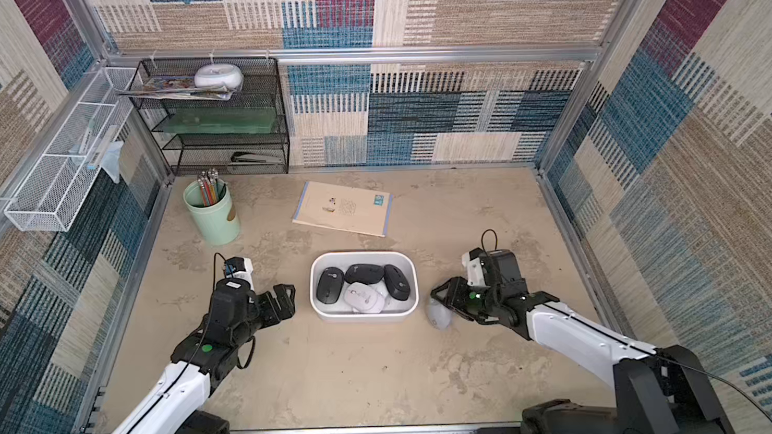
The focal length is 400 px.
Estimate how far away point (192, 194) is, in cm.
100.5
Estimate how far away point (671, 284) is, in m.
0.798
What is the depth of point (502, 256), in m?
0.714
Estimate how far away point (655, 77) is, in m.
0.822
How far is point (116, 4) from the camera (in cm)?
86.5
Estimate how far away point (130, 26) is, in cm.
90.4
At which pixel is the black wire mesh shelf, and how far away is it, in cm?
(243, 134), 95.0 cm
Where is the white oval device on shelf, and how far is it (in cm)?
(230, 76), 89.4 cm
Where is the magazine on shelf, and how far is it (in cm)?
(176, 87), 93.4 cm
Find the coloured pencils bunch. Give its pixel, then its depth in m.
(211, 189), 0.975 m
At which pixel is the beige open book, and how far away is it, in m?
(322, 205), 1.129 m
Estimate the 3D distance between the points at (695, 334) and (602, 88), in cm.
59.2
